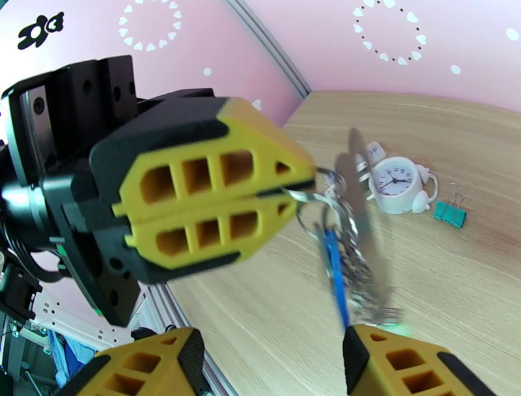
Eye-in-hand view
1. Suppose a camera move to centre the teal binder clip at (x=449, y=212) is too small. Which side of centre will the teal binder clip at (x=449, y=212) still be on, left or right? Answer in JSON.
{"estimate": "right"}
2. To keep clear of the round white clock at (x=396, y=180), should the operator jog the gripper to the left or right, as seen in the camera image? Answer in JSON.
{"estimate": "left"}
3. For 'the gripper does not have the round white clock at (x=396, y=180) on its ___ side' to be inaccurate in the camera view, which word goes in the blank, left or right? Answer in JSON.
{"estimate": "right"}
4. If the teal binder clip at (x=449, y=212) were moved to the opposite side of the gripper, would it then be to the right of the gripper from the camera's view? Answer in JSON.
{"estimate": "no"}
